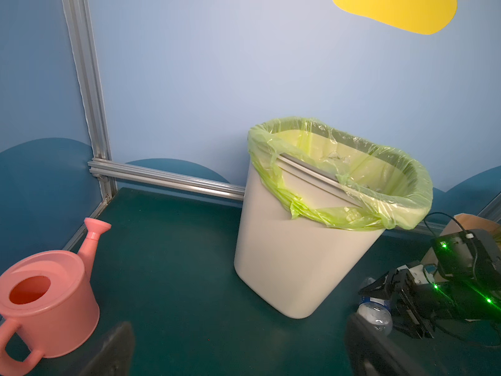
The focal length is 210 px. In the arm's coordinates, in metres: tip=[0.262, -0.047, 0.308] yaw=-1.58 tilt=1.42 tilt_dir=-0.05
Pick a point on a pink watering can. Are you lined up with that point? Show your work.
Pink watering can: at (52, 314)
Going straight down, the gripper lands: below the image
Offset right in the image ~ -0.185 m
Offset up in the image ~ 0.096 m
Image right, in the arm's axes = (cos(yaw), sin(yaw)) = (cos(-1.58), sin(-1.58)) = (-0.009, -1.000)
Image up, in the arm's axes = (-sin(yaw), cos(yaw)) = (1.000, -0.009)
Move = offset right * image right + offset up * image up = -0.185 * (-0.009, -1.000) + 0.096 * (1.000, -0.009) = (0.098, 0.184) m
Goal = tip + move = (0.262, -0.047) + (0.098, 0.184) = (0.360, 0.137) m
Distance to move = sqrt(0.098**2 + 0.184**2) = 0.208 m
Lined up (within 0.02 m)? 0.208 >= 0.02, so no
